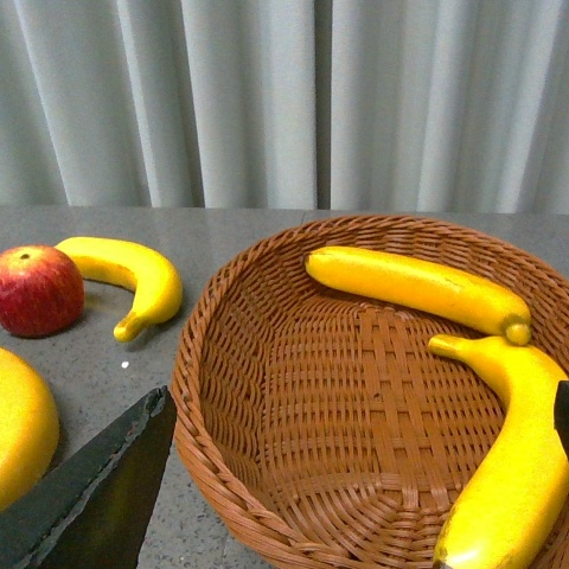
If this photo were flipped upside down, would the curved banana located at (515, 464) appear below the straight banana located at (417, 288)?
(A) no
(B) yes
(A)
Using a depth slice that isolates whichever of the curved banana located at (515, 464) and the straight banana located at (417, 288) is nearer, would the slice exclude the straight banana located at (417, 288)?
(A) yes
(B) no
(A)
Would `dist(the straight banana located at (417, 288)) > dist(the curved banana located at (515, 464))` evaluate to true, with dist measured from the camera?
(A) no
(B) yes
(B)
